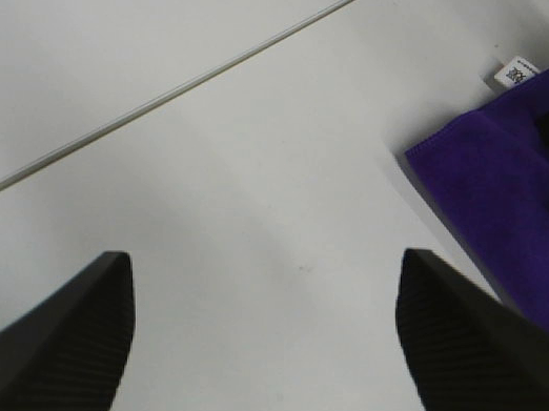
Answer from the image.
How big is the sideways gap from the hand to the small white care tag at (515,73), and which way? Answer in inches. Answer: Estimate: 7.4 inches to the right.
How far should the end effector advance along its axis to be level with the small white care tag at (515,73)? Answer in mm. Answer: 278 millimeters ahead.
